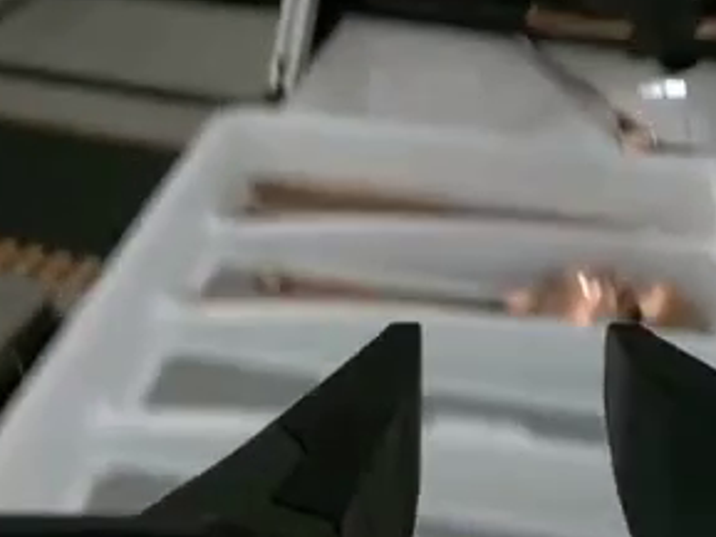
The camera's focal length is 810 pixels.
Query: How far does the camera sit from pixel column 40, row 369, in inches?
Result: 12.1 in.
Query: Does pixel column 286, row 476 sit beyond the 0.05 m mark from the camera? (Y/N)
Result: Y
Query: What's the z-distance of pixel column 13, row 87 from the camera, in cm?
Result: Pixel column 13, row 87 sits about 221.5 cm away.
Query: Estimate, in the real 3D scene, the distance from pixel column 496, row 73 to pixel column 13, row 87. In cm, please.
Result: roughly 197.1 cm
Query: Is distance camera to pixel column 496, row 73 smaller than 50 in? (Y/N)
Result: Y
